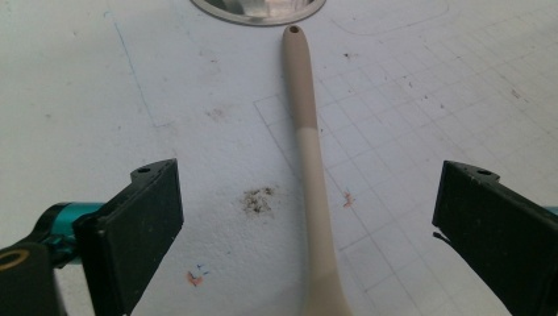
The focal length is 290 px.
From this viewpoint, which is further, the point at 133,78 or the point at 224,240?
the point at 133,78

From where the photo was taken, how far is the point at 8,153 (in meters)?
0.18

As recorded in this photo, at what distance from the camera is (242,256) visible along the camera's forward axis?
15.6 centimetres

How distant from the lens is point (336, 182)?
0.604 ft

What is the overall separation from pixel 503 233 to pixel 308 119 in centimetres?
14.8

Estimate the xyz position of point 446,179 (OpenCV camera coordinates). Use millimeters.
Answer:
(52, 7, 87)

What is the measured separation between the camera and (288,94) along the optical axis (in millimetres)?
221

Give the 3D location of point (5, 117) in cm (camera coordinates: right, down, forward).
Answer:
(-18.3, -2.7, 19.0)

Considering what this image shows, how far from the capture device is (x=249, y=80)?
0.740 ft

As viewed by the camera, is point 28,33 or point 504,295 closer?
point 504,295

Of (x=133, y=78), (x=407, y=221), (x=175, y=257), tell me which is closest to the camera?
(x=175, y=257)

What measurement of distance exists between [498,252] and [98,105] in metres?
0.23

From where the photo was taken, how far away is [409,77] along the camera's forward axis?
0.24 metres

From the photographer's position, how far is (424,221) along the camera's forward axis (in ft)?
0.57

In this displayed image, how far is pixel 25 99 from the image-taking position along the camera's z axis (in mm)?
200

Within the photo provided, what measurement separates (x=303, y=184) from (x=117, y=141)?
0.12 metres

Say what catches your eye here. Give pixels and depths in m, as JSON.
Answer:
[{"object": "handle", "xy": [309, 150], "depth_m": 0.192}]
